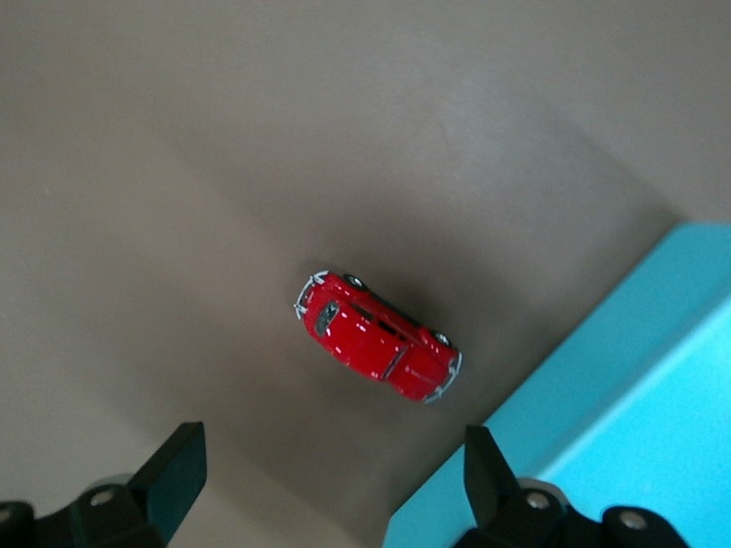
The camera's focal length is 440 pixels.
The toy — depth? Don't use digits.

twenty-six centimetres

pointing at the toy: required horizontal and vertical move
Don't use digits.

right: two centimetres, up: one centimetre

